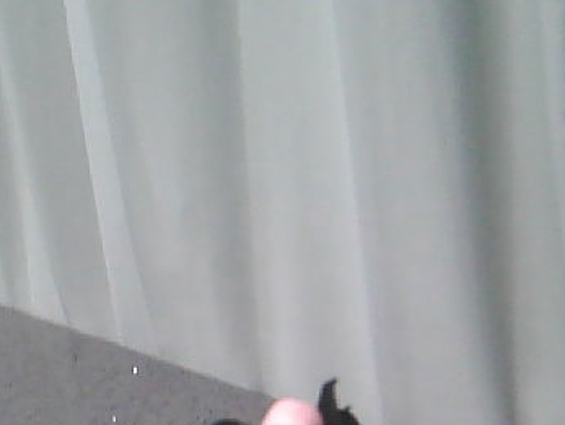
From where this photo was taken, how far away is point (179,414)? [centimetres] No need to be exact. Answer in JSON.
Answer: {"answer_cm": 74}
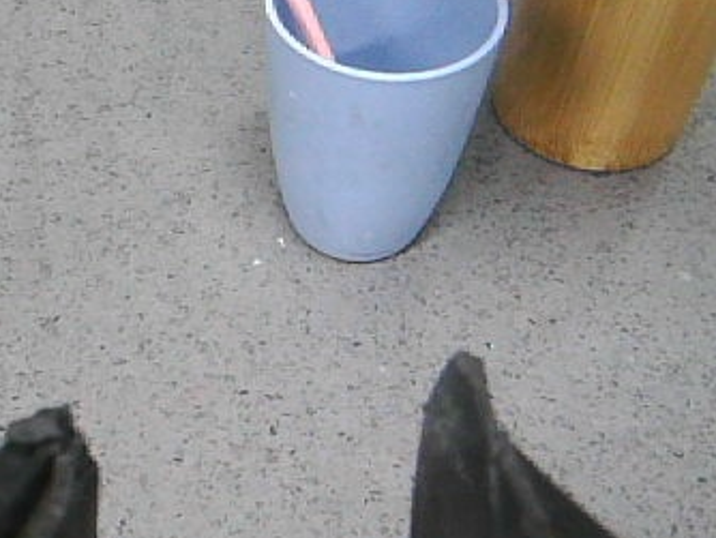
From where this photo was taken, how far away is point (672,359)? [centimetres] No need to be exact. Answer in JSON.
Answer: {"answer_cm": 39}
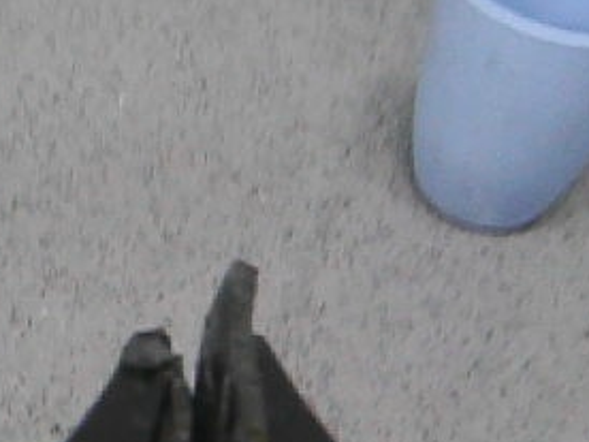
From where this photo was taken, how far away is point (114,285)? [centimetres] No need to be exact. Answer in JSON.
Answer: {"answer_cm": 37}
